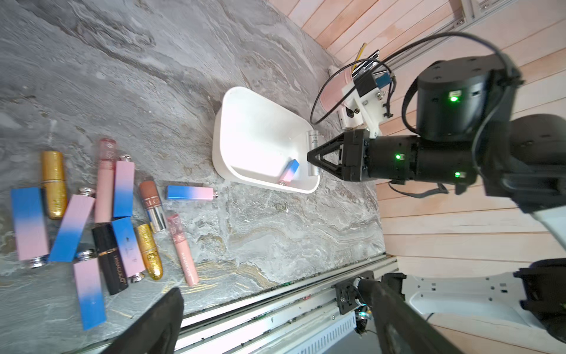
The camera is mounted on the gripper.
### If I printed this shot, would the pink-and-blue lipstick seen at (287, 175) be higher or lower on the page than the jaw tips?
In the shot, the pink-and-blue lipstick seen at (287, 175) appears higher than the jaw tips.

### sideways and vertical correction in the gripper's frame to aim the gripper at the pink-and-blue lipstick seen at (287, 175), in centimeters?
Go 2.2 centimeters to the right and 10.0 centimeters down.

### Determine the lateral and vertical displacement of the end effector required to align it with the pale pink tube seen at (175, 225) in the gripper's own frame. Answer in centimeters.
To center the pale pink tube seen at (175, 225) on the tool axis, the gripper moves 15.1 centimeters to the left and 9.9 centimeters down.

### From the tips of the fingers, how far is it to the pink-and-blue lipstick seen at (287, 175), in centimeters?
About 35.1 centimeters.

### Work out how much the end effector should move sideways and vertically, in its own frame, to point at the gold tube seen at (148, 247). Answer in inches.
To center the gold tube seen at (148, 247) on the tool axis, the gripper moves 6.8 inches to the left and 4.1 inches down.

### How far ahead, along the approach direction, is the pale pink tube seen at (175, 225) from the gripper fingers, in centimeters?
17.2 centimeters more.

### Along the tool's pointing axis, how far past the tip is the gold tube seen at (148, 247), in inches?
5.4 inches from the fingertips.

